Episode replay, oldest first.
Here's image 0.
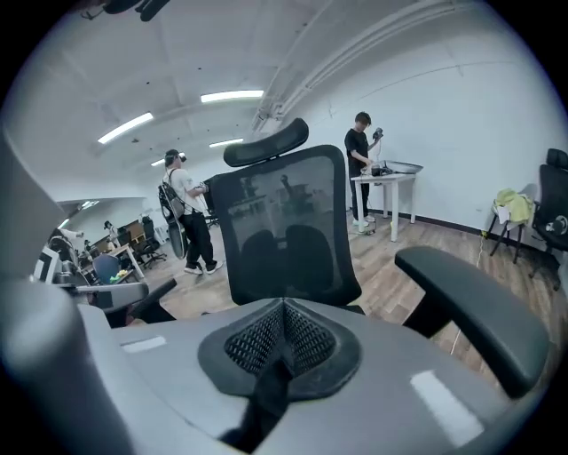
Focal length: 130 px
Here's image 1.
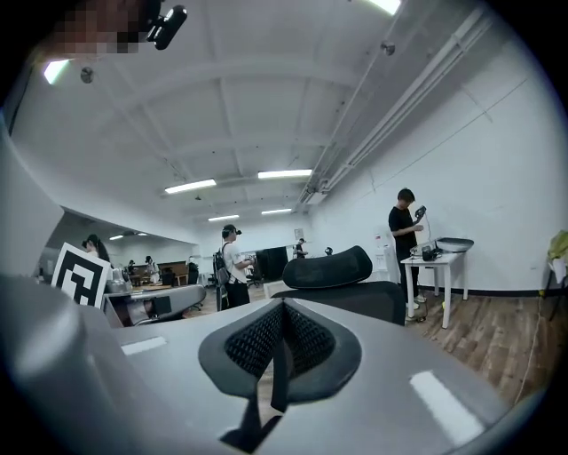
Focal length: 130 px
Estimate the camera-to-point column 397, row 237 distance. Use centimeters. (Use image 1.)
about 151.3 cm
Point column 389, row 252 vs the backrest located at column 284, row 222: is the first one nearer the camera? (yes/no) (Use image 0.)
no
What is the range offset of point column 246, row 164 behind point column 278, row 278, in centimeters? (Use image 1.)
about 140.4 cm
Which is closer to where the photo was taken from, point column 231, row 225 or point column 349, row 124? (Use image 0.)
point column 231, row 225
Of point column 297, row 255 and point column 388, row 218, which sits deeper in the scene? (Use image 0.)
point column 388, row 218
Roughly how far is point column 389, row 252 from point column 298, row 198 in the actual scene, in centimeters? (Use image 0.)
about 133.9 cm
